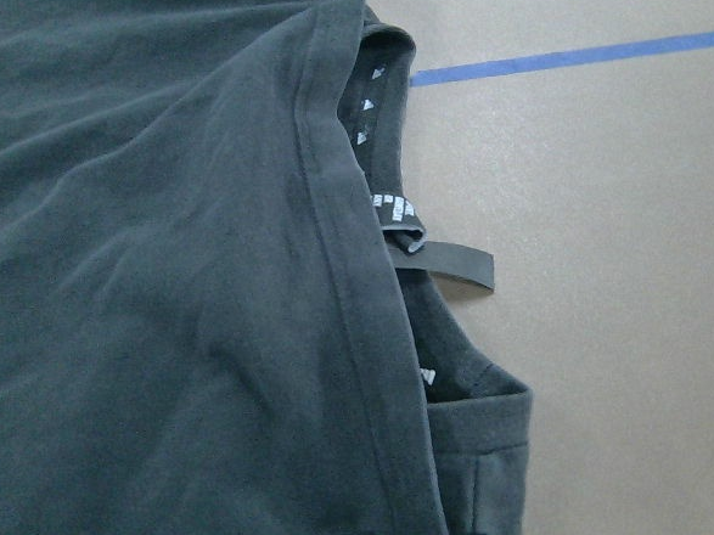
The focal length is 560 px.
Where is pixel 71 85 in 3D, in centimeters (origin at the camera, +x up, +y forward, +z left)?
(9.1, 28.3, 14.2)

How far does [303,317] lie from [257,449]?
46 mm

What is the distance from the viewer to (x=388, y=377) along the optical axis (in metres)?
0.189

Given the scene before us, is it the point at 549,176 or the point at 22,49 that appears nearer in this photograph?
the point at 549,176

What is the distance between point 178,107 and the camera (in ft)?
0.823

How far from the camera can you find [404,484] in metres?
0.173

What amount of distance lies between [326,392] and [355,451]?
2.1cm

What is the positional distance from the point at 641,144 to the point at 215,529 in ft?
0.737

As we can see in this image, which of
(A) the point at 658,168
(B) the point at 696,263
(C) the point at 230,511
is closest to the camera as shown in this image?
(C) the point at 230,511

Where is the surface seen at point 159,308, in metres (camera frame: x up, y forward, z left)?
(-0.015, 0.208, 0.072)

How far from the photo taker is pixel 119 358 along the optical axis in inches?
8.05

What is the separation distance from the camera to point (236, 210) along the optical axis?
214mm

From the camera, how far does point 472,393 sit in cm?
19.2

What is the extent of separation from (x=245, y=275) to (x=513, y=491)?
0.116 meters

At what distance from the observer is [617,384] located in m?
0.193

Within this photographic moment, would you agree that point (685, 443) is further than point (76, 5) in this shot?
No

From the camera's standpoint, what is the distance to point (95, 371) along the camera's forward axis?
20.4 centimetres

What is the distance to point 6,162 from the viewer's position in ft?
0.832

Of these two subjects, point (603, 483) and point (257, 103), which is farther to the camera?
point (257, 103)

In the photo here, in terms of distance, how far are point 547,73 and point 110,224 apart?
8.27 inches

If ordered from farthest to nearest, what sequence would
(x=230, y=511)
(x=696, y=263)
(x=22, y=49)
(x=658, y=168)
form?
(x=22, y=49) > (x=658, y=168) > (x=696, y=263) > (x=230, y=511)

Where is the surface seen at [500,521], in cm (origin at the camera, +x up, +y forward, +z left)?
(-7.8, 17.2, -4.4)
